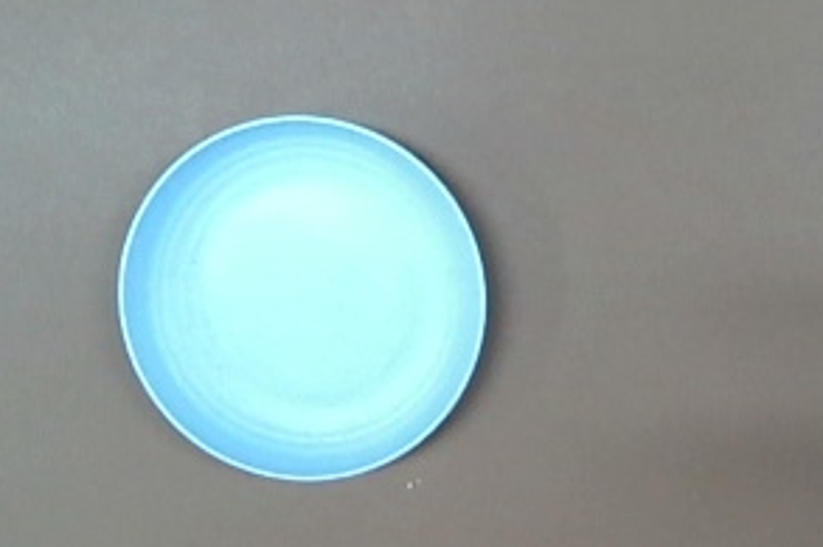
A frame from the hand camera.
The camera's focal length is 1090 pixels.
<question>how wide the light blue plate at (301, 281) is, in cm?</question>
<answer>19.6</answer>
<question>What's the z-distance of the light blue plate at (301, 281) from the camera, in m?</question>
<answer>0.603</answer>
